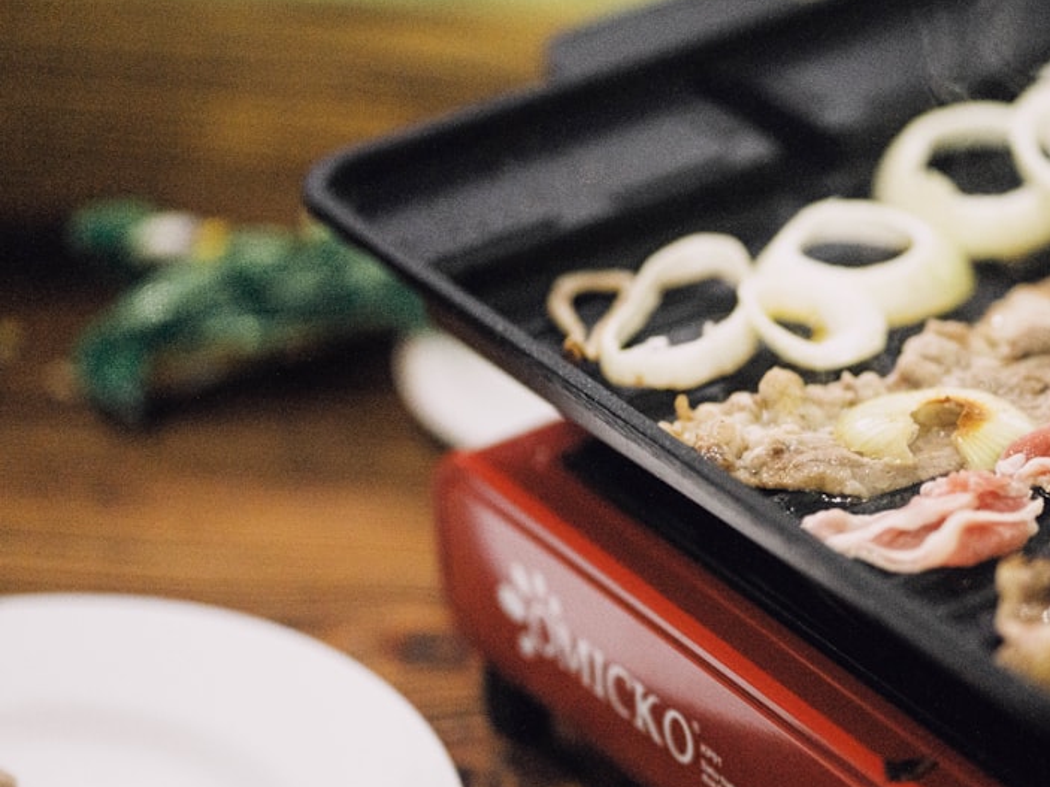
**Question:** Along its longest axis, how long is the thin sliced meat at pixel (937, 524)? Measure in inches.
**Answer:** 2.3

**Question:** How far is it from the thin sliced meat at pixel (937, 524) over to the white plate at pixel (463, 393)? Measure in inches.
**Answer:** 12.8

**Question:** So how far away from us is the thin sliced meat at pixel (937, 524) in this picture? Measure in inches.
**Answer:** 26.4

